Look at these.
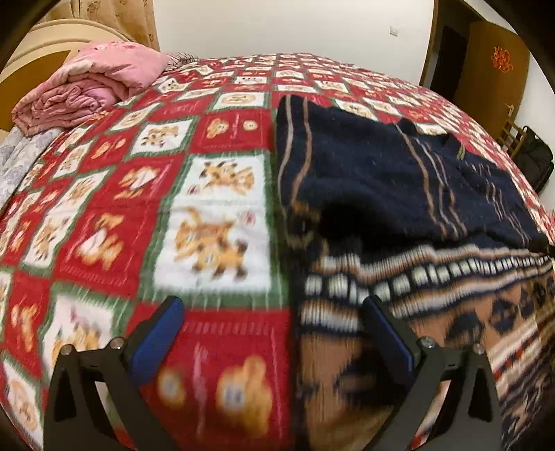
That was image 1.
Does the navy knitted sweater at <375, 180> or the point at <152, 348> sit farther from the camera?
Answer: The navy knitted sweater at <375, 180>
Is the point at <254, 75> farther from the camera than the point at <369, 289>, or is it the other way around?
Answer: The point at <254, 75>
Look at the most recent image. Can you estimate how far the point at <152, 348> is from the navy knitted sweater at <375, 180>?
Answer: 164 mm
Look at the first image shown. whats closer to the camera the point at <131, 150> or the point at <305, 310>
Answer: The point at <305, 310>
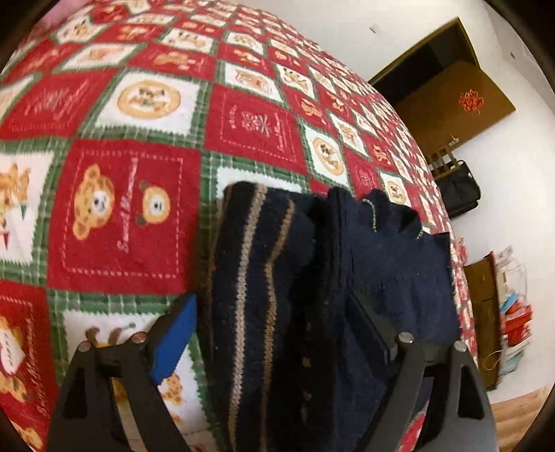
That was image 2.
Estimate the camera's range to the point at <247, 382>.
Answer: 88 mm
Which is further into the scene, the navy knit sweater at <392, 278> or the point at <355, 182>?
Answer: The point at <355, 182>
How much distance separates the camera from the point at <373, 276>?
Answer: 141 mm
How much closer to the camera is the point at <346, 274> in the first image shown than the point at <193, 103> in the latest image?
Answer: 36 mm
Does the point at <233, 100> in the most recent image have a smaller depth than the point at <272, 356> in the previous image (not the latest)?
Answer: No
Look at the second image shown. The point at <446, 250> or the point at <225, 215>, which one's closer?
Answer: The point at <225, 215>
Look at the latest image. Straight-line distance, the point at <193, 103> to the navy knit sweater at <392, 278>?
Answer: 217 mm
